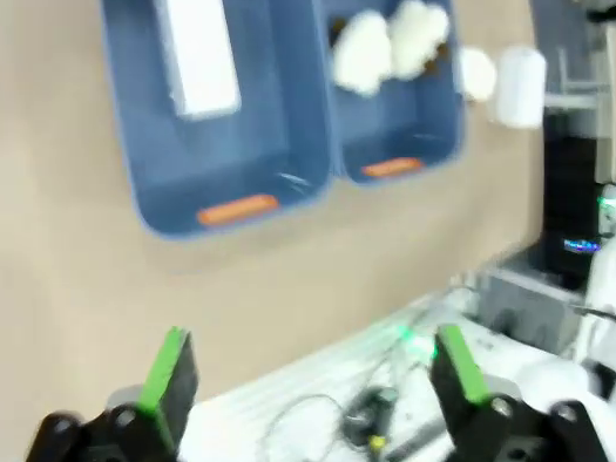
Judging by eye, the spot at 174,217 is 39.4cm from the camera.
Measured from the camera, the closer of the basket floor at pixel 196,55 and the spot at 394,307 is the basket floor at pixel 196,55.
Comparing the spot at 315,300 with the spot at 176,231, the object at greater depth is the spot at 315,300.
From the lens, the spot at 508,405 is about 9.2cm away.
Behind the spot at 256,170, at a greater camera distance, sits the spot at 322,257, by 9.1cm.
The distance separating the spot at 394,307 and the spot at 256,170 is roughly 35.1cm.
